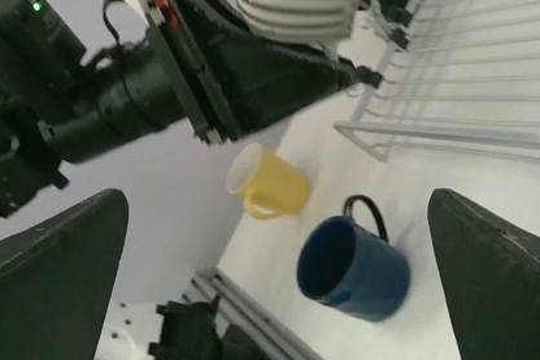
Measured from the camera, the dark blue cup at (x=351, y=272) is 47.4 centimeters away.
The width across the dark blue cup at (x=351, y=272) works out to 11.3 centimeters.
